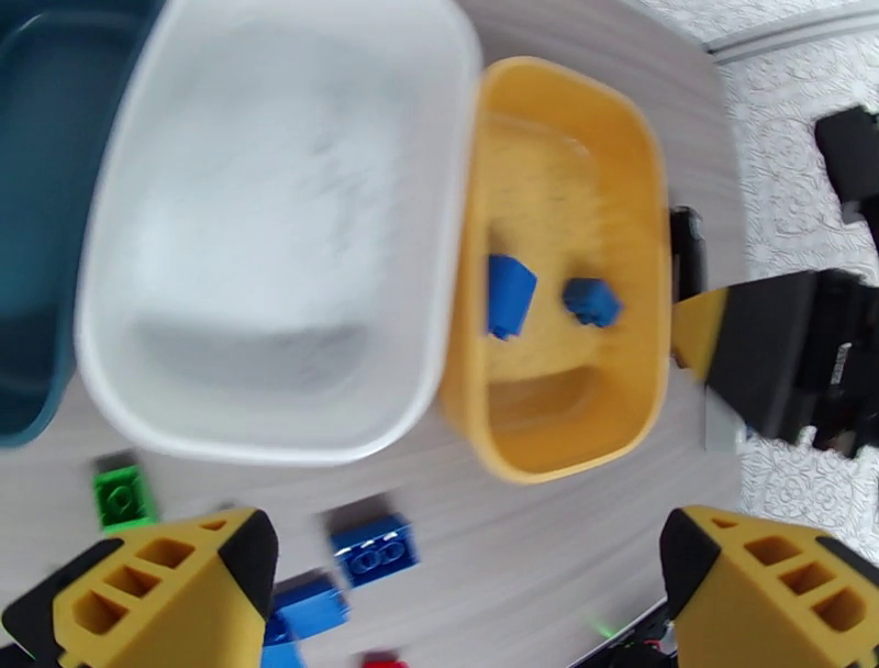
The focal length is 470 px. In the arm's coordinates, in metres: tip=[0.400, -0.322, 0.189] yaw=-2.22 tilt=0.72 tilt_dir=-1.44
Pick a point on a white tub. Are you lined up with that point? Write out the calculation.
White tub: at (276, 219)
Going straight down, the gripper lands at: (315, 441)
Error right in the picture ≈ -0.008 m
Error up in the picture ≈ 0.107 m
Picture right, in the arm's axes = (cos(yaw), sin(yaw)) = (cos(-2.22), sin(-2.22)) = (-0.605, -0.797)
Picture up, in the arm's axes = (-sin(yaw), cos(yaw)) = (0.797, -0.605)
Move = error right * picture right + error up * picture up = -0.008 * (-0.605, -0.797) + 0.107 * (0.797, -0.605) = (0.090, -0.058) m
New position = tip + move = (0.400, -0.322) + (0.090, -0.058) = (0.490, -0.380) m
Length of the move = sqrt(0.090^2 + (-0.058)^2) = 0.107 m
Lined up (within 0.02 m)? 0.107 >= 0.02, so no
